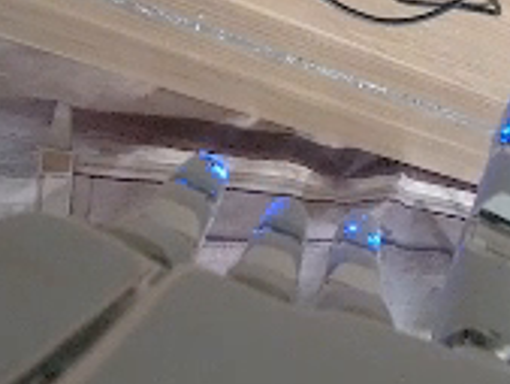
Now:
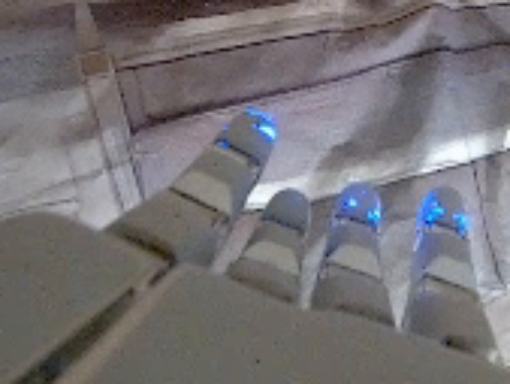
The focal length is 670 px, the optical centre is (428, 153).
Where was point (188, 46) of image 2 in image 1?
[150, 171]
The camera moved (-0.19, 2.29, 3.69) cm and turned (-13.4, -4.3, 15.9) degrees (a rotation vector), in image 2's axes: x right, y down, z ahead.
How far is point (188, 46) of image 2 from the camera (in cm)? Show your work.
Same point in image 1: (150, 171)
Lens distortion: small, but non-square pixels can throw off triangulation
Depth ≈ 63.2 cm
